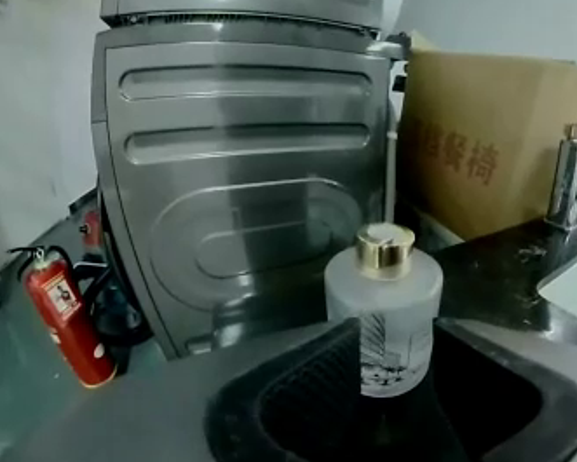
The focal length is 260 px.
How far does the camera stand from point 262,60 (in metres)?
0.372

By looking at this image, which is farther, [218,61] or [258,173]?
[258,173]

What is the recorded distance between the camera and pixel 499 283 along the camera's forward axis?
0.204 metres

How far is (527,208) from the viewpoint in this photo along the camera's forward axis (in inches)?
13.78

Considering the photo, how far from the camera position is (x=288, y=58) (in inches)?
14.79

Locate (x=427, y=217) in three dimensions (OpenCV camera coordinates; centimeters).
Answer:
(40.1, -3.5, 69.4)

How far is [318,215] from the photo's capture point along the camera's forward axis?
19.66 inches

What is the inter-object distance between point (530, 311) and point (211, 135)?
46.7 centimetres

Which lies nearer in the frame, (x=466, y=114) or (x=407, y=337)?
(x=407, y=337)

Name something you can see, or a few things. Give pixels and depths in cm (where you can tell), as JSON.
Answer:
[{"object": "small frosted glass bottle", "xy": [387, 319]}, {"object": "faucet", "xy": [569, 182], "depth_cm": 23.6}, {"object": "counter stand grey metal appliances", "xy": [257, 100], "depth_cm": 39.8}, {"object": "cardboard box", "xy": [499, 163], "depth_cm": 38.2}, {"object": "fire extinguisher", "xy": [63, 312]}]

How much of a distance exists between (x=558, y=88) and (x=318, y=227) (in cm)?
51.2

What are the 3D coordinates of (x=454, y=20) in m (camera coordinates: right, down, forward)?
(0.722, -1.043, 0.855)

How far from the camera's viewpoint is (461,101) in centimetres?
43.9

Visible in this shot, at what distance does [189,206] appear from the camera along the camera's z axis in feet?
1.475

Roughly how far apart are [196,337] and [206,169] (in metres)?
0.339

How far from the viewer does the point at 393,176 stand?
505 millimetres

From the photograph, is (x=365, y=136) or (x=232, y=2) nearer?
(x=232, y=2)

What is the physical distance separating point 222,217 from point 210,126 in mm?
147
